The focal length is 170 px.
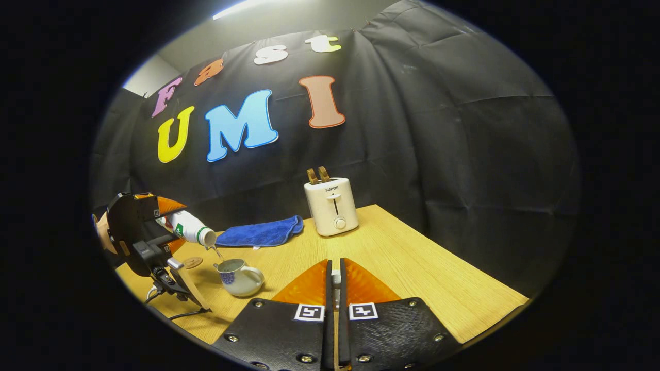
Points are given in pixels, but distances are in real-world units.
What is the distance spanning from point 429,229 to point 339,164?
0.48 m

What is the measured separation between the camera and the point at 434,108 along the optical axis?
434mm

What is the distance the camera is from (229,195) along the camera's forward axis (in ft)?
2.07

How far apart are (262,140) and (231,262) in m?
0.56

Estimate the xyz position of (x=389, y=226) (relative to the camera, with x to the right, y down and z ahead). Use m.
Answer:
(0.160, 0.112, 0.418)

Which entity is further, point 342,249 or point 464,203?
point 464,203

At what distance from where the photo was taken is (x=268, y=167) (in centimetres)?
64.5

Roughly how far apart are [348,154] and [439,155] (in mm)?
382

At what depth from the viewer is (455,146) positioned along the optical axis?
409 mm

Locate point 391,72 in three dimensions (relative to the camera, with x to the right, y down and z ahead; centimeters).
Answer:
(28.1, -61.6, 53.3)

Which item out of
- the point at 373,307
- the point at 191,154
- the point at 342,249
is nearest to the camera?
the point at 373,307

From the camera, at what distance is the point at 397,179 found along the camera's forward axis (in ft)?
2.07

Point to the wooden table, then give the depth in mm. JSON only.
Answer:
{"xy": [412, 278], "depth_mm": 191}

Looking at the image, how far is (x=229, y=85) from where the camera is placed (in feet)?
1.86

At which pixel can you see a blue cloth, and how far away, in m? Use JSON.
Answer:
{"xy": [257, 232], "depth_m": 0.493}

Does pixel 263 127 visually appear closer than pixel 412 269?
No

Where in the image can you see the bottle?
(188, 226)

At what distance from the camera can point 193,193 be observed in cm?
59.2

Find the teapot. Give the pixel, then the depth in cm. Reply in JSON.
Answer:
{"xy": [240, 278], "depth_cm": 19.8}

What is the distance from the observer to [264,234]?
18.35 inches

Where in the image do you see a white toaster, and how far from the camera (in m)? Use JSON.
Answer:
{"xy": [330, 206], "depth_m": 0.437}

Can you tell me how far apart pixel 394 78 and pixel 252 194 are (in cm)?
86.2
